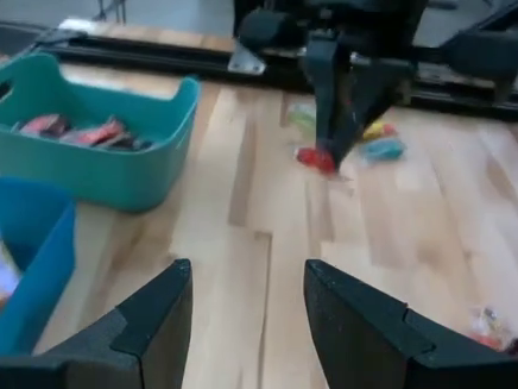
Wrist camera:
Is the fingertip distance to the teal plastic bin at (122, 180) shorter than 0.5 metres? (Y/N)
Y
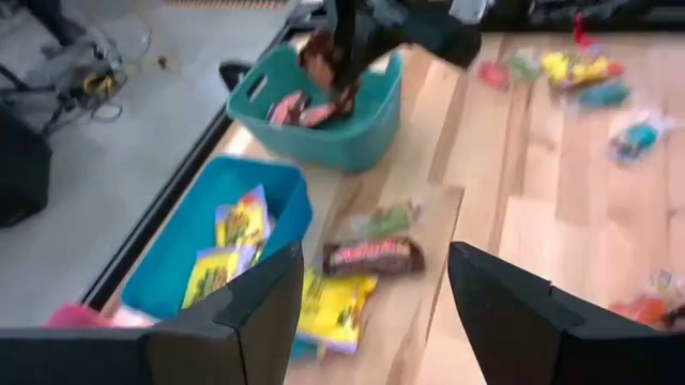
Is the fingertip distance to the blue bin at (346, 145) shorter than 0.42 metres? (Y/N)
Y
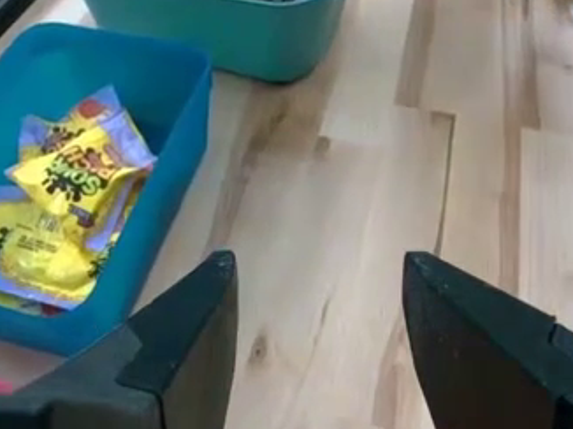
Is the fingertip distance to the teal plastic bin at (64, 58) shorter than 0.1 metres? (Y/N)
N
